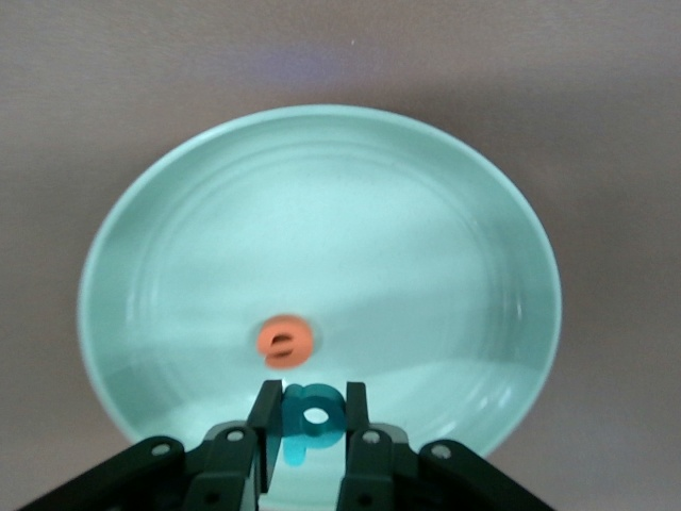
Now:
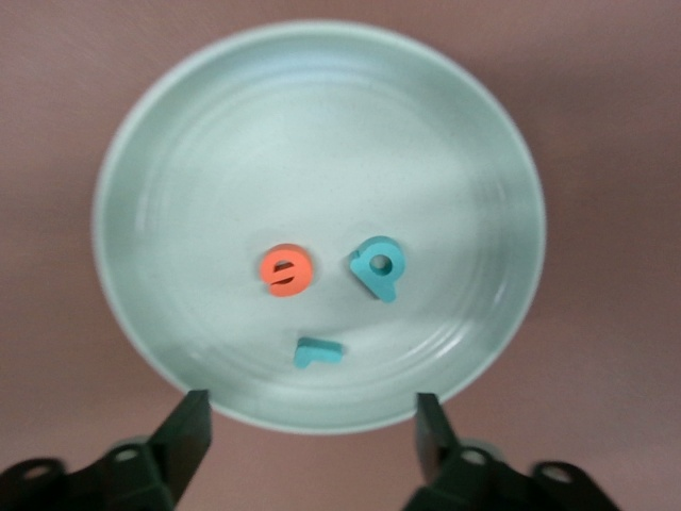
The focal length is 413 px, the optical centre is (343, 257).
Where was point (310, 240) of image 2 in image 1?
[313, 310]
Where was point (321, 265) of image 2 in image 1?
[323, 337]
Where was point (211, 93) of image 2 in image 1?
[221, 160]
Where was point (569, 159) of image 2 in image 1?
[584, 242]
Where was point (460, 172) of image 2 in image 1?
[475, 252]
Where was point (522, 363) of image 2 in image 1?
[520, 436]
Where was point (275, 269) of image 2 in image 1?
[273, 341]
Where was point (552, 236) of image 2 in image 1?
[561, 316]
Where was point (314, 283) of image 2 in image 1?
[313, 355]
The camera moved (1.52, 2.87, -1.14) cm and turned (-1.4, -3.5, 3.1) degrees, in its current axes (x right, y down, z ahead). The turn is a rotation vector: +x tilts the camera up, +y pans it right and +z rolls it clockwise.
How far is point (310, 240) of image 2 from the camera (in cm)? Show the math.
Same point in image 1: (313, 310)
Lens distortion: small
Without the rotation = (313, 310) rotated by (1.4, 3.5, -3.1) degrees = (341, 301)
Parallax in y = 301 - 240 = 61 px
Pixels from centre = 301 - 257 = 44 px
Depth = (focal length · move down - pixels from centre · move ahead) / parallax = (413 · 2.87 - 44 · (-1.14)) / 61 = (1185.31 - (-50.16)) / 61 = 1235.47 / 61 = 20.3 cm
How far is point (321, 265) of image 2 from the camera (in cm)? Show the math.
Same point in image 1: (323, 337)
Lens distortion: small
Without the rotation = (323, 337) rotated by (1.4, 3.5, -3.1) degrees = (352, 327)
Parallax in y = 327 - 265 = 62 px
Pixels from centre = 327 - 257 = 70 px
Depth = (focal length · move down - pixels from centre · move ahead) / parallax = (413 · 2.87 - 70 · (-1.14)) / 62 = (1185.31 - (-79.8)) / 62 = 1265.11 / 62 = 20.4 cm
